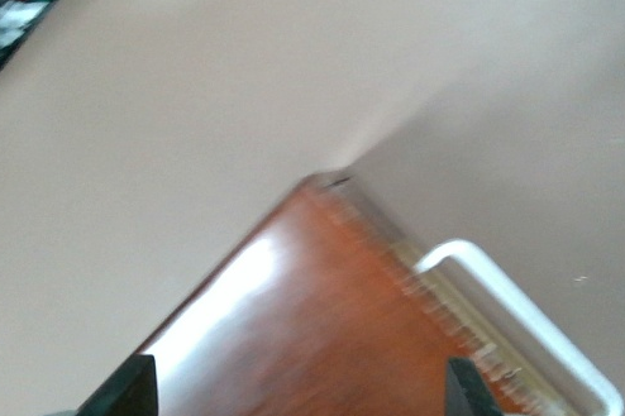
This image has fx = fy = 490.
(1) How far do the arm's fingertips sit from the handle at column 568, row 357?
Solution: Approximately 0.403 meters
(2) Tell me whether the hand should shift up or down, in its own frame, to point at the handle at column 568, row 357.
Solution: Down
